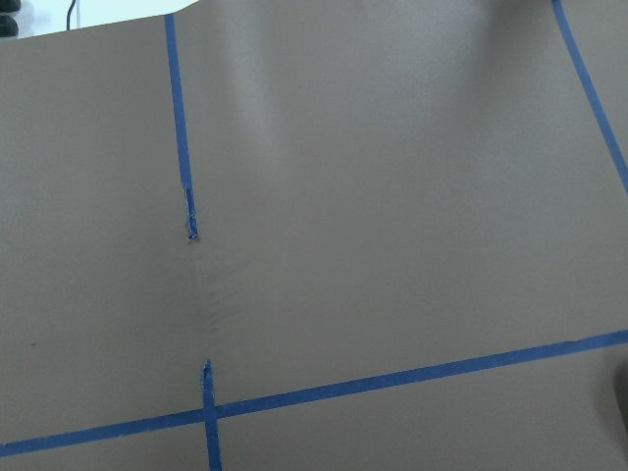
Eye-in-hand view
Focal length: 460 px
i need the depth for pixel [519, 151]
42.6 cm
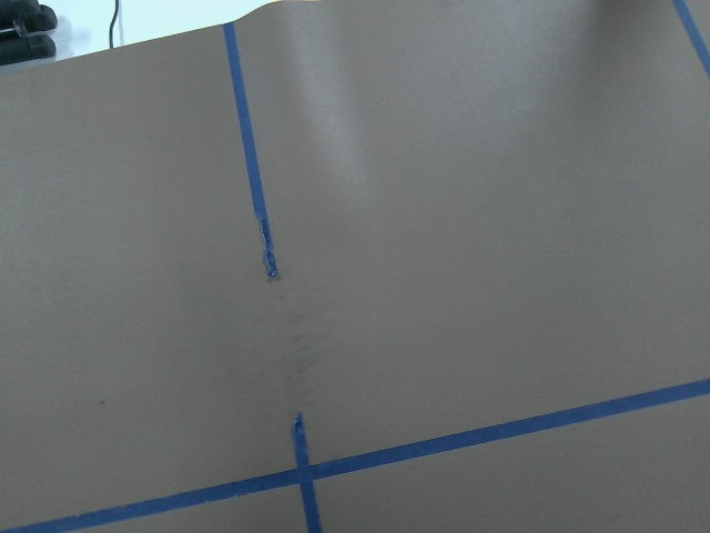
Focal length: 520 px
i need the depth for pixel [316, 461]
37.1 cm
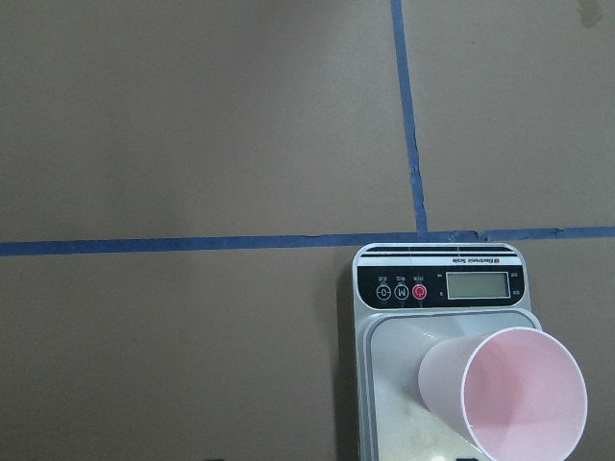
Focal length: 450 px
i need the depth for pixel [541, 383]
27.9 cm
